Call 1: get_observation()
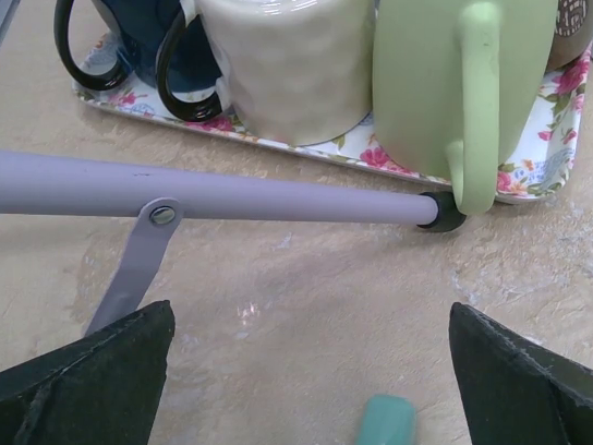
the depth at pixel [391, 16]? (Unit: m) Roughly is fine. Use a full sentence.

As far as I can tell, pixel [391, 16] is 0.19 m from the camera.

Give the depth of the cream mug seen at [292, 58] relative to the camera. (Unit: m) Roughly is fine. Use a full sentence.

Seen from the camera, the cream mug seen at [292, 58] lies at a depth of 0.21 m.

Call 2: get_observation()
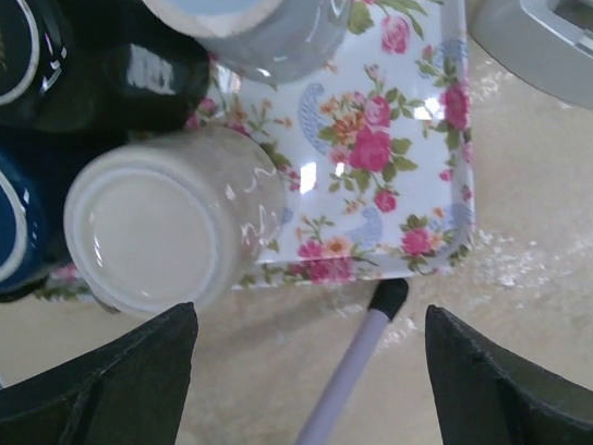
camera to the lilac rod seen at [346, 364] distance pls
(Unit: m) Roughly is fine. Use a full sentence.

In camera coordinates, the lilac rod seen at [346, 364] has a depth of 0.25 m.

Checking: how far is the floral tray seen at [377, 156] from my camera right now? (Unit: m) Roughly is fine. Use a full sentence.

Along the camera's viewing axis, the floral tray seen at [377, 156] is 0.27 m out.

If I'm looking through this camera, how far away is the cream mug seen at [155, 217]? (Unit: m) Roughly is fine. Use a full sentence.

In camera coordinates, the cream mug seen at [155, 217] has a depth of 0.21 m.

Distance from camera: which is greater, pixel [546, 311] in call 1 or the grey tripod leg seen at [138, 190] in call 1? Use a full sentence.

Comparing pixel [546, 311] in call 1 with the grey tripod leg seen at [138, 190] in call 1, the object at greater depth is pixel [546, 311] in call 1.

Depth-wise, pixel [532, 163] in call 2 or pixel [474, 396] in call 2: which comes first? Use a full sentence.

From the camera's viewpoint, the closer of pixel [532, 163] in call 2 and pixel [474, 396] in call 2 is pixel [474, 396] in call 2.

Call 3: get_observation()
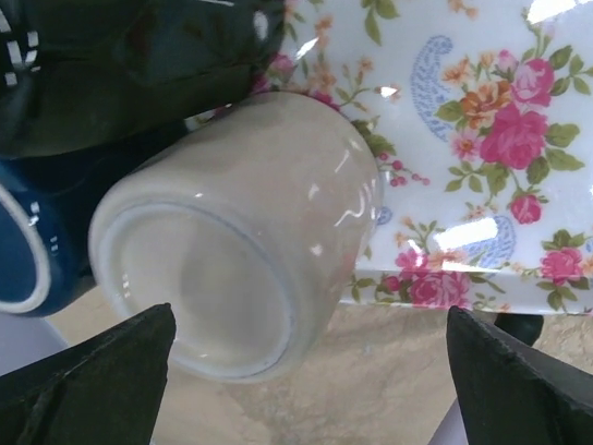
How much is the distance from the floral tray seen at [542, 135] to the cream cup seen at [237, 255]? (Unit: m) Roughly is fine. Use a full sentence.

distance from the floral tray seen at [542, 135] to the cream cup seen at [237, 255] is roughly 0.12 m

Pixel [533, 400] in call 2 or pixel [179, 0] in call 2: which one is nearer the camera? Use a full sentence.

Out of pixel [533, 400] in call 2 and pixel [179, 0] in call 2, closest to the camera is pixel [533, 400] in call 2.

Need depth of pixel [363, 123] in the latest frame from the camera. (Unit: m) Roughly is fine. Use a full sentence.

Along the camera's viewing axis, pixel [363, 123] in the latest frame is 0.20 m out.

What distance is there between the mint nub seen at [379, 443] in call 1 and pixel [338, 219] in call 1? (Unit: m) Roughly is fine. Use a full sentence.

The segment joining the mint nub seen at [379, 443] in call 1 and pixel [338, 219] in call 1 has a length of 0.09 m.

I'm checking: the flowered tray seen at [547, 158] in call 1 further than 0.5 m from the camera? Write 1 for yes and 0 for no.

0

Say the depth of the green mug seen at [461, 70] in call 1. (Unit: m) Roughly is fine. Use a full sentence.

From the lens, the green mug seen at [461, 70] in call 1 is about 0.18 m away.

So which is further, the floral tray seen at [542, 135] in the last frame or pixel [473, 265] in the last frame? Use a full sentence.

Between the floral tray seen at [542, 135] in the last frame and pixel [473, 265] in the last frame, the one lying at greater depth is pixel [473, 265] in the last frame.

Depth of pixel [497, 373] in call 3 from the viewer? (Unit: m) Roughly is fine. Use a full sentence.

The photo places pixel [497, 373] in call 3 at a depth of 0.10 m.

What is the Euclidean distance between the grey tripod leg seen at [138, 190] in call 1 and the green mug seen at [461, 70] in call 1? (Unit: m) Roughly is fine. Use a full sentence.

The grey tripod leg seen at [138, 190] in call 1 and the green mug seen at [461, 70] in call 1 sit about 0.13 m from each other.

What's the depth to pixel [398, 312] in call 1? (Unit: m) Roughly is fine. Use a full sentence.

The distance between the lens and pixel [398, 312] in call 1 is 0.21 m.

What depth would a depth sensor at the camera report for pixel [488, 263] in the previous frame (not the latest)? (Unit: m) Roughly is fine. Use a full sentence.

Seen from the camera, pixel [488, 263] in the previous frame (not the latest) lies at a depth of 0.27 m.

